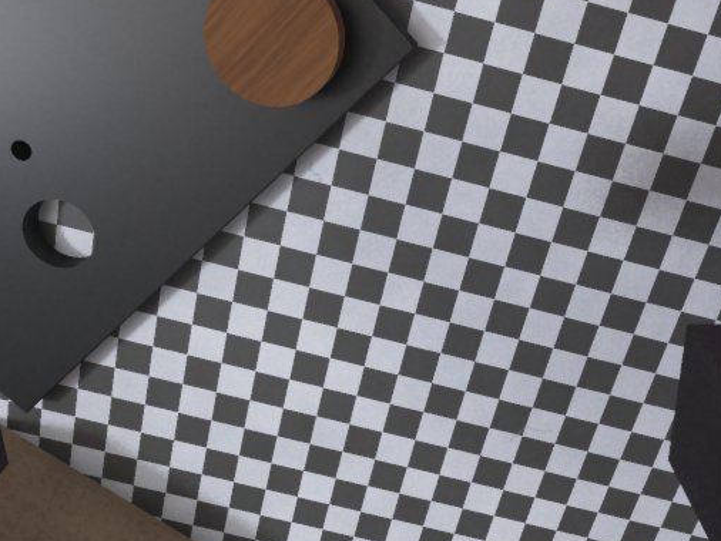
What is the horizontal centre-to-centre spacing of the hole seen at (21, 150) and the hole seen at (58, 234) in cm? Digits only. 2.3
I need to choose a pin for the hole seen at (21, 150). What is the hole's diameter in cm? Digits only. 0.5
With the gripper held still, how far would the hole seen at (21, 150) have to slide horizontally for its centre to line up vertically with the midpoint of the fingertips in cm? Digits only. 9.5
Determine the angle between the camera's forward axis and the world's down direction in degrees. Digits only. 23
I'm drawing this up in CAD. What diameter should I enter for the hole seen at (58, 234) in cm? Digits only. 1.9
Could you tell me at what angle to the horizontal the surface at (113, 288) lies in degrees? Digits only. 0
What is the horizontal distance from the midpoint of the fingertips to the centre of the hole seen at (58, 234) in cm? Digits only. 9.0
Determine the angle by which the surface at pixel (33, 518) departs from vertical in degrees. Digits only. 0
